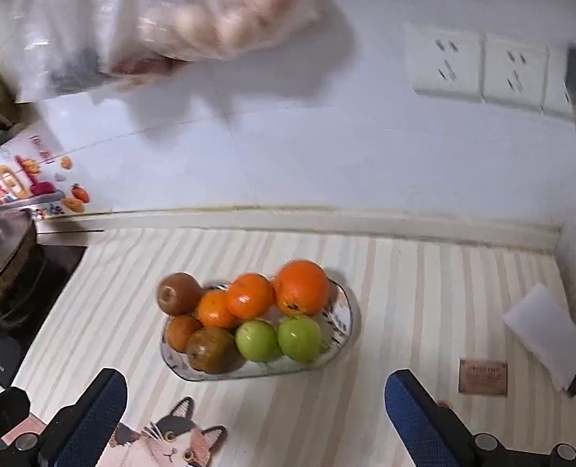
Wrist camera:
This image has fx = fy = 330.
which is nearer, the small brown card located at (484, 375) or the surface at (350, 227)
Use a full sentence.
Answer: Of the surface at (350, 227) and the small brown card located at (484, 375), the one nearer the lens is the small brown card located at (484, 375).
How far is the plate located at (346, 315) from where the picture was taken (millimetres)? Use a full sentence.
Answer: The depth of the plate located at (346, 315) is 425 mm.
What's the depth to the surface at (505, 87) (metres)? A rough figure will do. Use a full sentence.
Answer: The distance between the lens and the surface at (505, 87) is 0.31 m.
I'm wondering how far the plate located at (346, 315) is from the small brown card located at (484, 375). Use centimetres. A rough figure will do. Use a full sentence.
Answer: The distance of the small brown card located at (484, 375) from the plate located at (346, 315) is about 21 cm.
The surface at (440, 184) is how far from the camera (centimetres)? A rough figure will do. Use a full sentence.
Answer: The surface at (440, 184) has a depth from the camera of 46 cm.
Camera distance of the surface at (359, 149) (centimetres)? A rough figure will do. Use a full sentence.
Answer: The camera is separated from the surface at (359, 149) by 46 cm.
